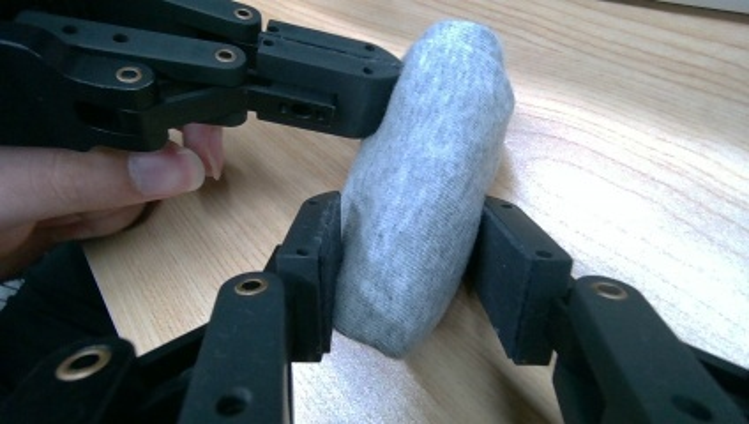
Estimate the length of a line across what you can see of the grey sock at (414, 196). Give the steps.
Actual size ≈ 7.4 cm
Endpoints: (365, 343), (472, 23)
Size in the image = √((472 − 365)² + (343 − 23)²) = 337 px
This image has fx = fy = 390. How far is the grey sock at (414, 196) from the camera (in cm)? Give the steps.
Distance = focal length × actual size ÷ size in the image = 390 × 7.4 ÷ 337 = 8.6 cm
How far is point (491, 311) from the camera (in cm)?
8.1
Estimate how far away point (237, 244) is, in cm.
14.5
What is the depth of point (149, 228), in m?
0.166
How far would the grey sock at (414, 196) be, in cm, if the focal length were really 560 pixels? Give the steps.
Distance = focal length × actual size ÷ size in the image = 560 × 7.4 ÷ 337 = 12.3 cm
